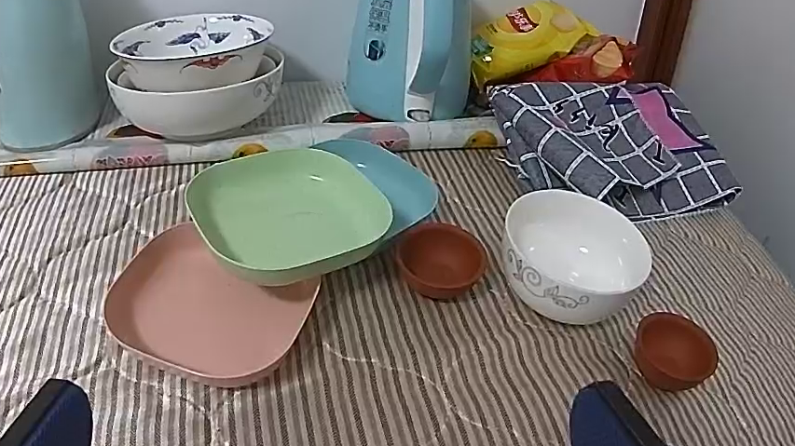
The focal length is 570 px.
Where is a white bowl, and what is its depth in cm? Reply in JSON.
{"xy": [577, 262], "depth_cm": 44.6}
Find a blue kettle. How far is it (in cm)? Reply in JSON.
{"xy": [412, 34], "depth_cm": 56.7}
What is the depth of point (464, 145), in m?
0.600
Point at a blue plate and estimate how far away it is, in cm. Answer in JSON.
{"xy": [406, 185], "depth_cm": 52.2}
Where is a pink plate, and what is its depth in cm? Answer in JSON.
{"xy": [173, 307], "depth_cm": 40.9}
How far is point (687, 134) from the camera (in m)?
0.577
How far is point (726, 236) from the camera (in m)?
0.514
